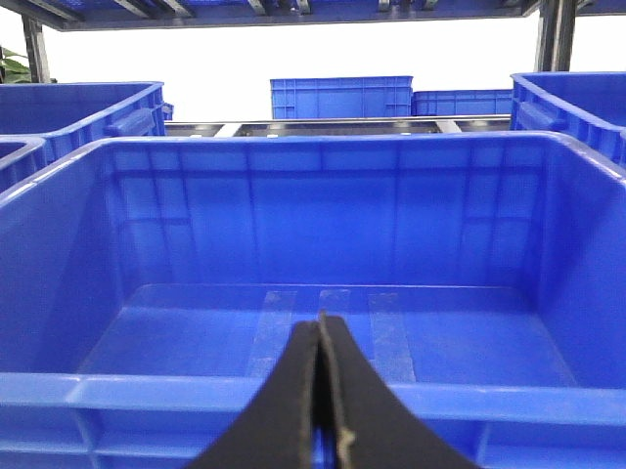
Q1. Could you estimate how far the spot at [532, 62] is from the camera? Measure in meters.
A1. That's 1.989 m.

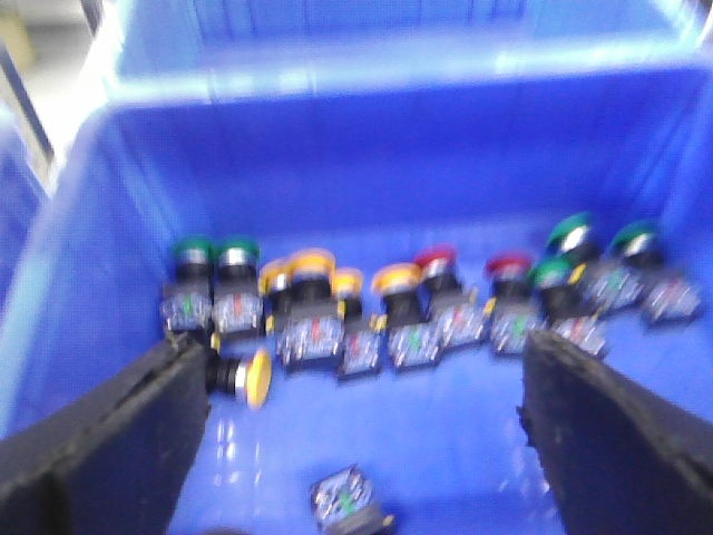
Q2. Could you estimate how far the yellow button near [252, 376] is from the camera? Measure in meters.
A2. That's 0.369 m.

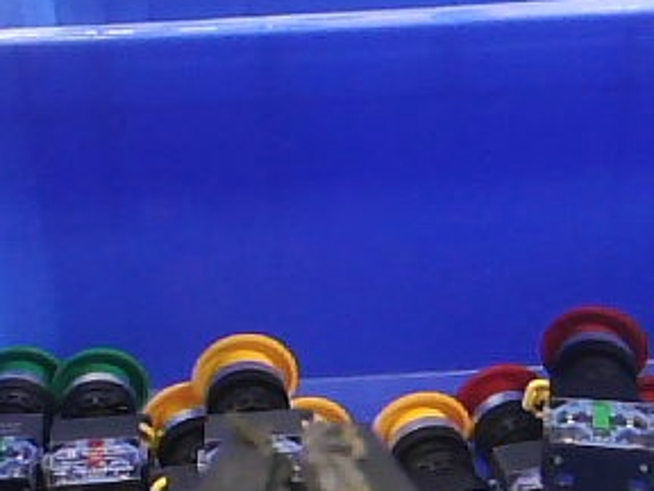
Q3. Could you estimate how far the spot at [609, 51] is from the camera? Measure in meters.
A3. That's 0.434 m.

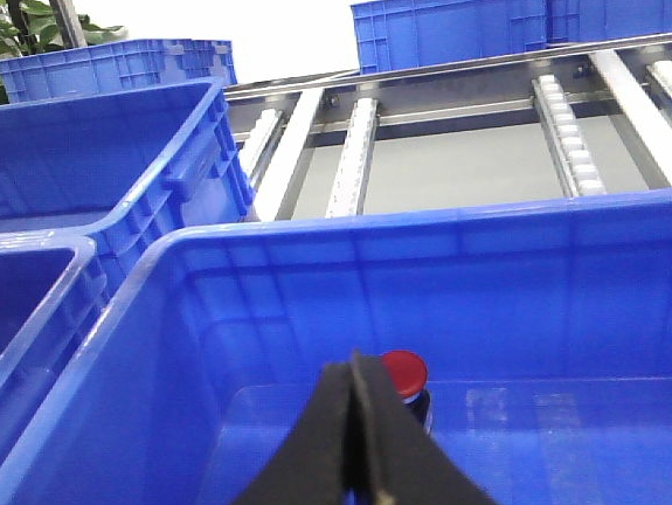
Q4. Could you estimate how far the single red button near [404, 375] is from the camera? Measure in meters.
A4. That's 0.382 m.

